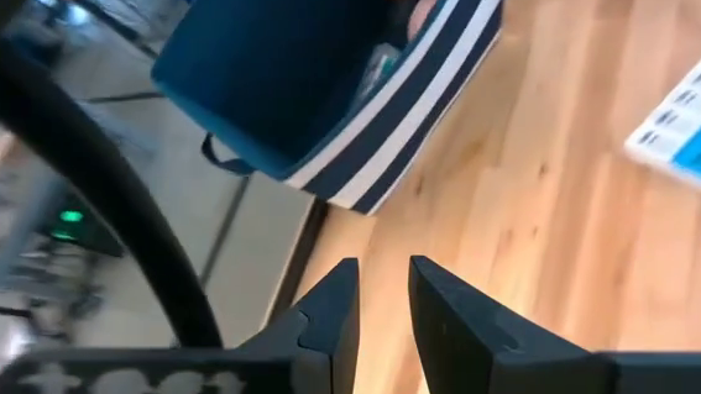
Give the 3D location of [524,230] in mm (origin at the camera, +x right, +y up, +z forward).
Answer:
(203, -39, 464)

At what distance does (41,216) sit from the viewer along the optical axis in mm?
2436

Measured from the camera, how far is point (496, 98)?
1.837 feet

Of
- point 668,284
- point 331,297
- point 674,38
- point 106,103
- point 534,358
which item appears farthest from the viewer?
point 106,103

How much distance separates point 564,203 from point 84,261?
325.0 centimetres

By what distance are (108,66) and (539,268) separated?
538.8cm

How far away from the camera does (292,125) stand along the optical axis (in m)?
0.652

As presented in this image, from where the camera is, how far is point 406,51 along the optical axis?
1.180ft

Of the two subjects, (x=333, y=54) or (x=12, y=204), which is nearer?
(x=333, y=54)

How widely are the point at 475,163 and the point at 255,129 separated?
1.063 feet

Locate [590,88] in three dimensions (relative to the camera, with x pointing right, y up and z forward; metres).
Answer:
(0.295, 0.134, 0.492)

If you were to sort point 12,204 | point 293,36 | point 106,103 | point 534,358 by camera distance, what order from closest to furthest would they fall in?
point 534,358
point 293,36
point 12,204
point 106,103

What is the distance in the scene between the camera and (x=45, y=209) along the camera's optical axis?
8.004ft

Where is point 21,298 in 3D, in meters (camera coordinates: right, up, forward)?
(-2.326, -0.717, 2.783)

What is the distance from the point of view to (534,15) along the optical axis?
0.583 m

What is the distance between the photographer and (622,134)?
449 millimetres

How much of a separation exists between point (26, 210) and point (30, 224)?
151mm

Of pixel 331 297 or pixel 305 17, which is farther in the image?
pixel 305 17

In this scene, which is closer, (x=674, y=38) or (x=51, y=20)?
(x=674, y=38)

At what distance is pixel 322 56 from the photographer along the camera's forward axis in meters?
0.644

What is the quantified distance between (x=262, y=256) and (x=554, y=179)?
5.625 feet

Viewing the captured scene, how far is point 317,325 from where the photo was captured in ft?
0.220

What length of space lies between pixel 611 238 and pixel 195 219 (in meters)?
2.383
